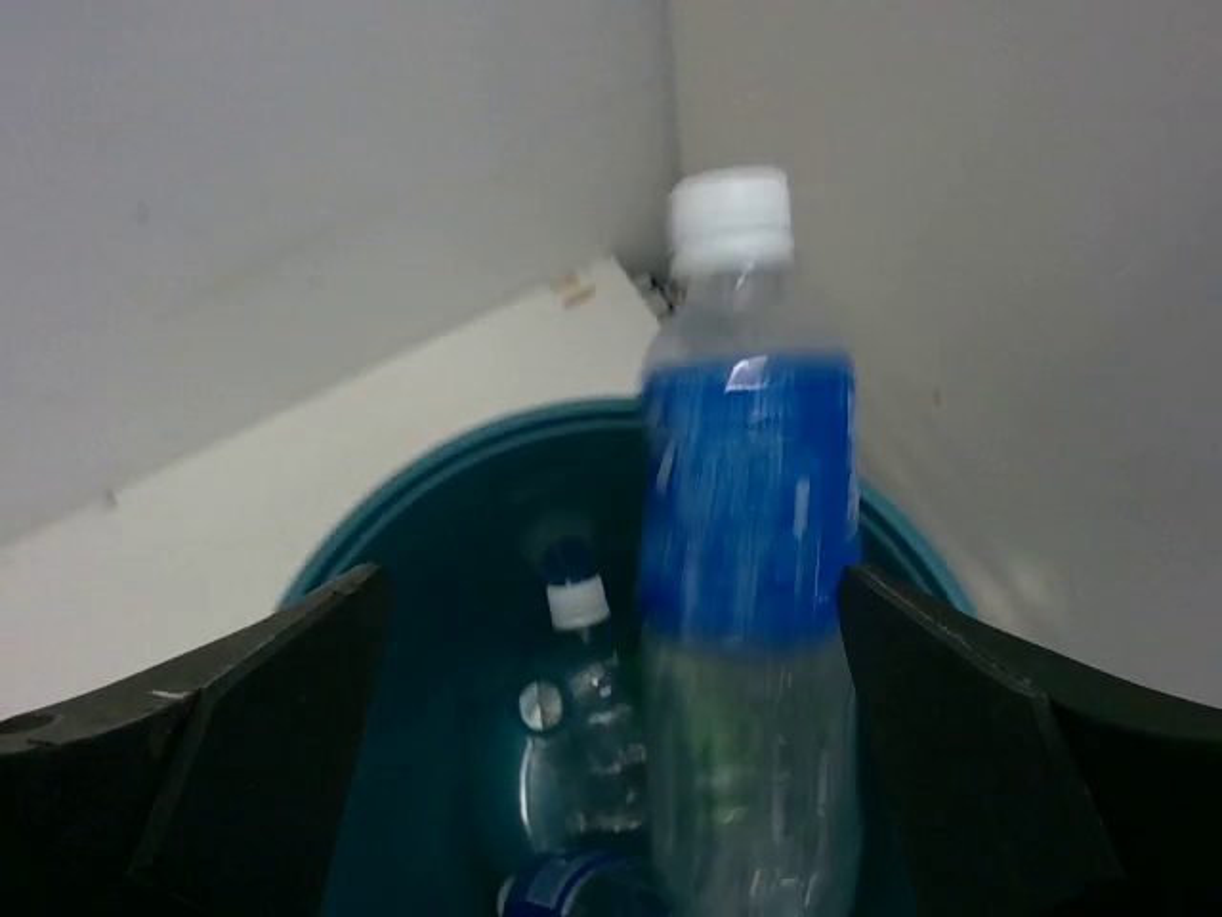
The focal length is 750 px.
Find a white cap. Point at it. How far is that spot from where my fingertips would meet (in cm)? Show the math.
Where the fingertips would meet: pixel (610, 581), depth ≈ 14.9 cm
White cap: pixel (579, 606), depth ≈ 39.7 cm
Forward = object depth − fingertip depth = 39.7 − 14.9 = 24.8 cm
Right of the fingertips ≈ -1.9 cm
Down from the fingertips ≈ 5.2 cm
Straight-line distance = √(forward² + right² + down²) = √(24.8² + (-1.9)² + 5.2²) = 25.4 cm
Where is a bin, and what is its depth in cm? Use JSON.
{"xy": [430, 835], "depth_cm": 35.5}
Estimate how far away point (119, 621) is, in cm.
53.9
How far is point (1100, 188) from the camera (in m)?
0.278
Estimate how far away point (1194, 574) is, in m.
0.328
